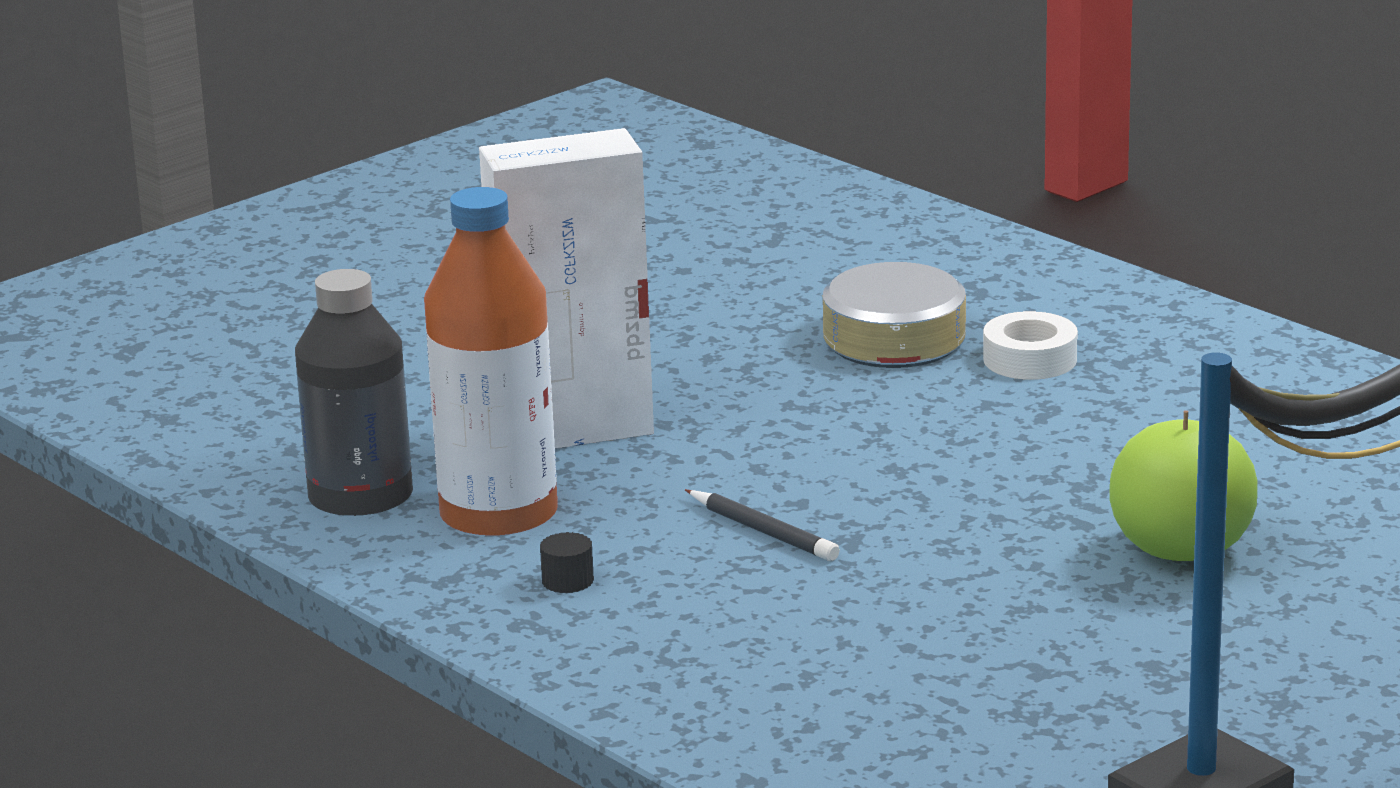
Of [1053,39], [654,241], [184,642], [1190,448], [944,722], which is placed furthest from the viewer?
[1053,39]

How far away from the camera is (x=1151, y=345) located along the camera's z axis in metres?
2.02

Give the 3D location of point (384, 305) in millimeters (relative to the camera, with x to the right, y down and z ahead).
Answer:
(-196, -55, 2111)

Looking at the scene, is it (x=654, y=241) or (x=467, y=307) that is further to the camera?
(x=654, y=241)

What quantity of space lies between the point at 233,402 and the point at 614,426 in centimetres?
23.4

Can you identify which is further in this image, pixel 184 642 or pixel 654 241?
pixel 184 642

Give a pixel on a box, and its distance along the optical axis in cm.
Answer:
(585,274), 188.2 cm

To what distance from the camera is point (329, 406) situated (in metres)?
1.83

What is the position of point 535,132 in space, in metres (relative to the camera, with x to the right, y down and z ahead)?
(-0.115, -0.182, 2.374)

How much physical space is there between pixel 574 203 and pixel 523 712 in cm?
32.5

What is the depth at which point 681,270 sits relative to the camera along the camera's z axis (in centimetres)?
214.6

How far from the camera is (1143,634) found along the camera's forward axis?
1710mm

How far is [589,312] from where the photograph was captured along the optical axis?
189.2 centimetres

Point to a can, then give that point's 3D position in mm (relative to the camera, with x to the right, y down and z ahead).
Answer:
(894,314), at (114, -46, 1990)

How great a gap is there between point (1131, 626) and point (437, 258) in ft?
2.08

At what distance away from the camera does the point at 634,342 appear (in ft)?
6.26

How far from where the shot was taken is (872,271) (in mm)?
2047

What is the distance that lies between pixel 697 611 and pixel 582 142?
0.29 metres

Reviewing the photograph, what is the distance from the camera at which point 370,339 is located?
1.82 meters
